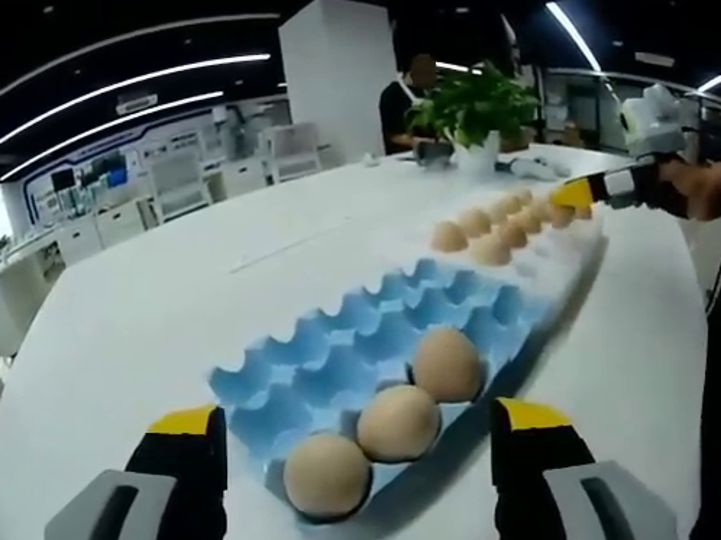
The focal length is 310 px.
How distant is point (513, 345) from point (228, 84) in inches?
278.57

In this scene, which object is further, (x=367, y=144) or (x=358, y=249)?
(x=367, y=144)

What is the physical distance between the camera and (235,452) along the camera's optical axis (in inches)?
6.69

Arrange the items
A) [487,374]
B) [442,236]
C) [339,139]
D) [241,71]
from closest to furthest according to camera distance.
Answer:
[487,374], [442,236], [339,139], [241,71]

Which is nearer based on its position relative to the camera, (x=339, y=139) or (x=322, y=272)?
(x=322, y=272)

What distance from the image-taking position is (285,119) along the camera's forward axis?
20.645ft

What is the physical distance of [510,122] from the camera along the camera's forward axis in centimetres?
74.0

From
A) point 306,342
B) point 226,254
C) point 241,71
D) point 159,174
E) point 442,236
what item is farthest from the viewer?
point 241,71

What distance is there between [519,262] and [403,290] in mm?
125

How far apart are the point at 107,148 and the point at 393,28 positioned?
233.92 inches

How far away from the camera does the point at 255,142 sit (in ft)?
10.326

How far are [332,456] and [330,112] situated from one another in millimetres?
3528

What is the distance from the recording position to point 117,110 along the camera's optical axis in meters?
4.087

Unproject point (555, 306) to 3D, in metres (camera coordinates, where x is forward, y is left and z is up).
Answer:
(0.224, -0.166, -0.031)

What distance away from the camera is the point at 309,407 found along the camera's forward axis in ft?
0.579

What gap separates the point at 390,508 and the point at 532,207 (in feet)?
1.313

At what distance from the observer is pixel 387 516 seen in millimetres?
126

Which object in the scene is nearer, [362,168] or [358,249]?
[358,249]

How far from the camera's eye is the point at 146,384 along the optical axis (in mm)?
230

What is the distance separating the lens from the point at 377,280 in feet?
1.180

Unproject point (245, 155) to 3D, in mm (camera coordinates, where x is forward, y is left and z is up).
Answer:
(3087, 1278, 1271)

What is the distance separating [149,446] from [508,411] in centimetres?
12.2

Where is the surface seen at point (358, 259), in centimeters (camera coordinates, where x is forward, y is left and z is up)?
(41.6, 0.3, 1.4)
